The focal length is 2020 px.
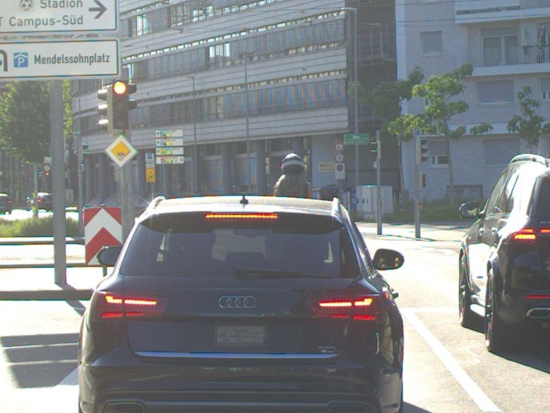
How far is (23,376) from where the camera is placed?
16.1 metres

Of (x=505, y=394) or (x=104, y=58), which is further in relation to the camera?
(x=104, y=58)

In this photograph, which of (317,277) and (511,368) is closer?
(317,277)

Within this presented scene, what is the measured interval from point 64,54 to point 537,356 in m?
12.0

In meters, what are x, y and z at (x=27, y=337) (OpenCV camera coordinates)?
(-2.44, 1.28, 19.99)

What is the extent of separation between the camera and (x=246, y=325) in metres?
10.6

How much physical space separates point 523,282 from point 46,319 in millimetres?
6675

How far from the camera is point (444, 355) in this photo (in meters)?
17.6

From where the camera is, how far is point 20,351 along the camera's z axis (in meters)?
18.5

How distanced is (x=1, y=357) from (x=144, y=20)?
35.6ft

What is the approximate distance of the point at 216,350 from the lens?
1047 cm

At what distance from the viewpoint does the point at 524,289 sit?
57.2ft

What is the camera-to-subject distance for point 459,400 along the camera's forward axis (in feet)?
46.7

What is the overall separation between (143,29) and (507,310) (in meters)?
10.8

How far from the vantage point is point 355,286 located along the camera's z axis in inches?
417

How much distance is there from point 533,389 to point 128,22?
14011 mm

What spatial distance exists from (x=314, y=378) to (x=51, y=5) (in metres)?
18.1

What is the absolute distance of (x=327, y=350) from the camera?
10.6m

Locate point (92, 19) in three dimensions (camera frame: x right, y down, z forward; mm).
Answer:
(-2518, -2551, 27958)

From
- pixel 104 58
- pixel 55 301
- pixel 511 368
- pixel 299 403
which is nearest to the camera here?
pixel 299 403

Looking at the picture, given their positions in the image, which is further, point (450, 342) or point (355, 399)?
point (450, 342)

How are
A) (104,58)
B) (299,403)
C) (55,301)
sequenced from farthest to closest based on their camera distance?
1. (104,58)
2. (55,301)
3. (299,403)

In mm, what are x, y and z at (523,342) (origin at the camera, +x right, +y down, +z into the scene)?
(2208, 1207, 17965)
